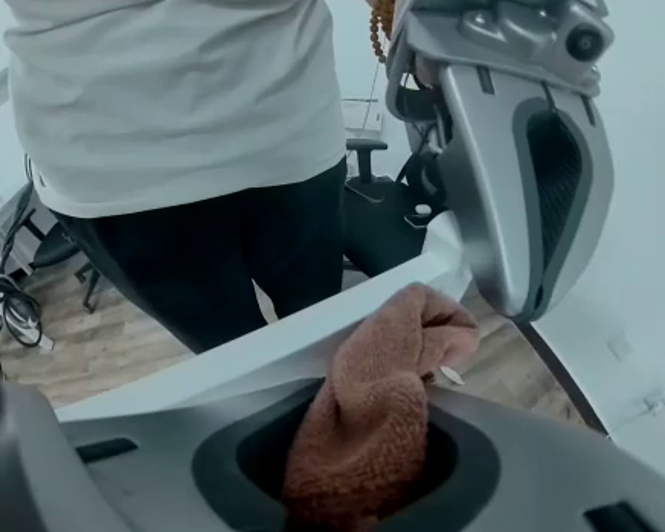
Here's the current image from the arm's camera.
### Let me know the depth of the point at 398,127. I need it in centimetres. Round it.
approx. 129 cm

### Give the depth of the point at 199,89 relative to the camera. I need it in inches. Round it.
approx. 5 in

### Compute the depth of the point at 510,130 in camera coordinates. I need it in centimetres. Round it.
approx. 6 cm

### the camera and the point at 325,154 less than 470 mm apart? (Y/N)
Y

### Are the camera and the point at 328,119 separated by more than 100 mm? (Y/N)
Y

